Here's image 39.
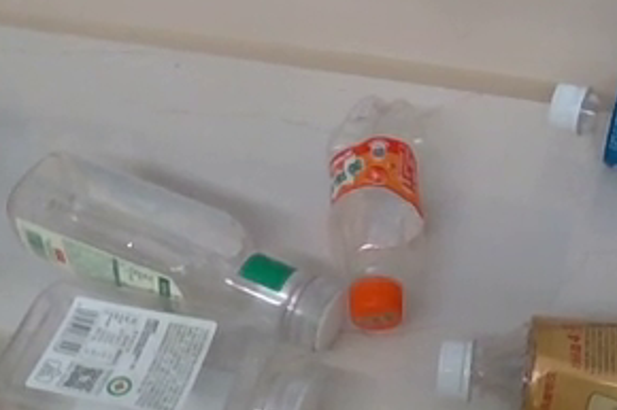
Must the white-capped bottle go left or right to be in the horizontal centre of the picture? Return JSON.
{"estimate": "right"}
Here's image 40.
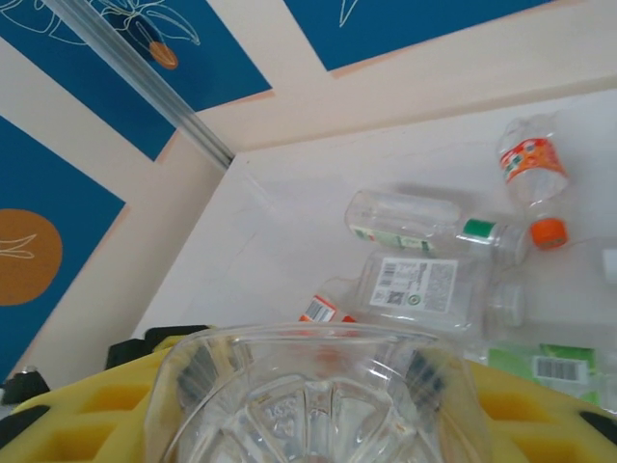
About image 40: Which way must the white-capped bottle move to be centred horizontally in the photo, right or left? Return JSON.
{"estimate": "left"}
